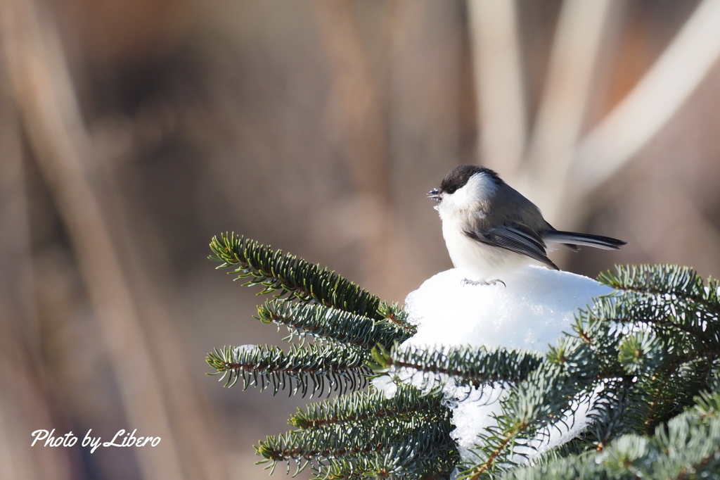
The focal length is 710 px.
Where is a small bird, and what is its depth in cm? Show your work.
Pixel: (498, 226)
Endpoints: (427, 196), (616, 248)
Apparent span = √((616 − 427)² + (248 − 196)²) = 196 px
Physical span ≈ 11.3 cm
Distance from the camera = focal length × physical span ÷ apparent span = 710 × 11.3 ÷ 196 = 40.9 cm
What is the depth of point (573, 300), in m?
0.265
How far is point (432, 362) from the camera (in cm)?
22.2
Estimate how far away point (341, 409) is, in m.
0.241
